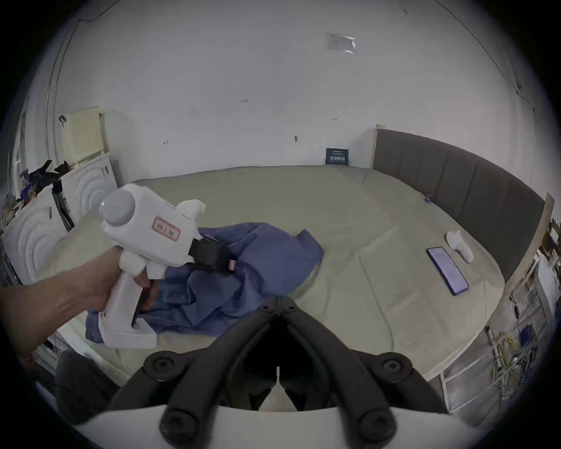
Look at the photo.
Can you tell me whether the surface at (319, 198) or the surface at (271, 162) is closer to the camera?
The surface at (319, 198).

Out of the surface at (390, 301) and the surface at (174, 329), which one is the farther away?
The surface at (390, 301).

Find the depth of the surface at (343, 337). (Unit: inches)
Approx. 8.3 inches.

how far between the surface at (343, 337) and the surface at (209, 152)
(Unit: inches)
Approx. 48.7 inches.

